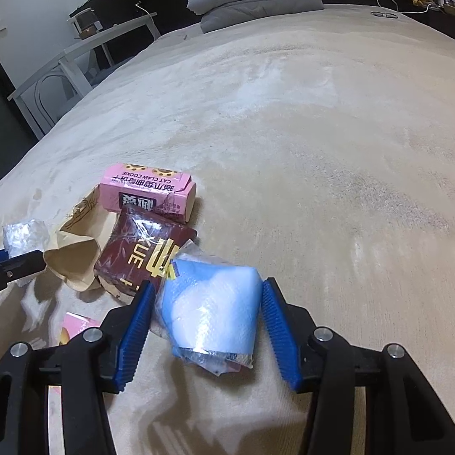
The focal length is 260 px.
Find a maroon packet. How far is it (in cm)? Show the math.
Location: (144, 240)
Edge pixels: (125, 293), (162, 216)
Span in the image = sqrt((162 - 125)^2 + (293 - 216)^2) = 85 px
Real span: about 5.3 cm
Depth = focal length * real span / span in the image = 260 * 5.3 / 85 = 16.2 cm
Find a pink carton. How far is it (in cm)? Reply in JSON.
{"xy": [161, 191], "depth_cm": 16.4}
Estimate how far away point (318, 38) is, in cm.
38.4
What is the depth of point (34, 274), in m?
0.19
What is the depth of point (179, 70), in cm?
50.6
